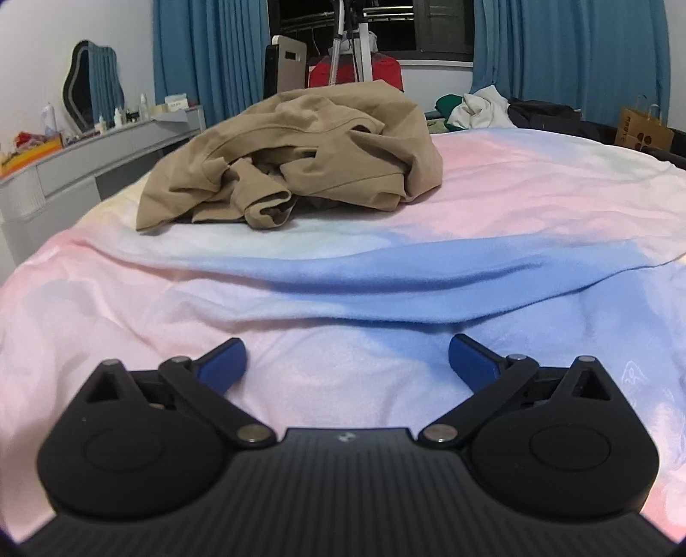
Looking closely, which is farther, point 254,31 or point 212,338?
point 254,31

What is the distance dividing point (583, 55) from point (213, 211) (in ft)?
5.72

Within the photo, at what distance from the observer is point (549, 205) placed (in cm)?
24.7

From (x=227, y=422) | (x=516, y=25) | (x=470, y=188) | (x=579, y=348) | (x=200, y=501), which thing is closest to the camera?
(x=200, y=501)

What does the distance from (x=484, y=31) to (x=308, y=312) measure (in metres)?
1.57

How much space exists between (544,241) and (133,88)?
7.490ft

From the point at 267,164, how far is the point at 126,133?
133.0 centimetres

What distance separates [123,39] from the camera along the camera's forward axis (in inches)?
47.67

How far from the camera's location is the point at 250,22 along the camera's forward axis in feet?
4.41

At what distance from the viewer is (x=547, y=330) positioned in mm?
131

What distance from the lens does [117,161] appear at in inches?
40.27

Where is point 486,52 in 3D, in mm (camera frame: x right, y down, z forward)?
(630, -992, 1125)

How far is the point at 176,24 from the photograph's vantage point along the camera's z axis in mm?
1373

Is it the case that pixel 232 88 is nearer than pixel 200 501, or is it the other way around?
pixel 200 501

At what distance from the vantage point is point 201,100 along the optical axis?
1631mm

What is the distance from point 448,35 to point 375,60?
61.4 centimetres

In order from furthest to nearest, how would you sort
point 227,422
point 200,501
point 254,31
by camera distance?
1. point 254,31
2. point 227,422
3. point 200,501

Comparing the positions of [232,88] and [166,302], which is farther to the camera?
[232,88]

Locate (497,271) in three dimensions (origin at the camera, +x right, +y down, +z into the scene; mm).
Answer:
(83, 2, 166)

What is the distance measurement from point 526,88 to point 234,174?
1.53 metres

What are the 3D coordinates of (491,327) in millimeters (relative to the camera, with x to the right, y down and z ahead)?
(67, 28, 139)

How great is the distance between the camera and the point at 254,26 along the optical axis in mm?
1355

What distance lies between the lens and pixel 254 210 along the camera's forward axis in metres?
0.20
